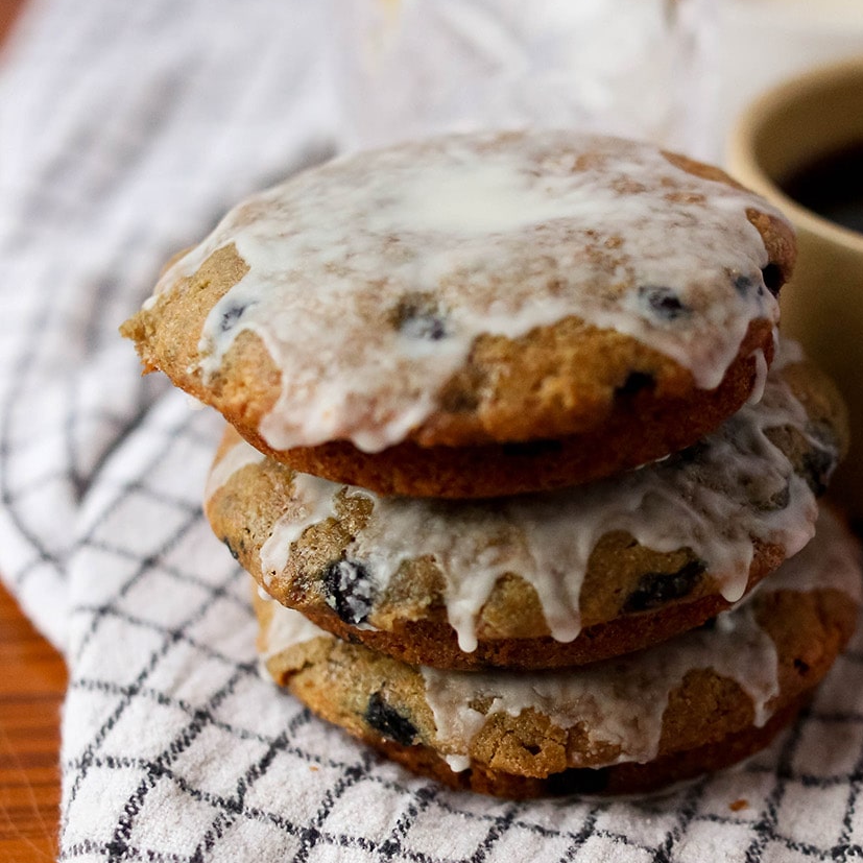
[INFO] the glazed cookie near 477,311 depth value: 12 in
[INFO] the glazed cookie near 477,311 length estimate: 3 in
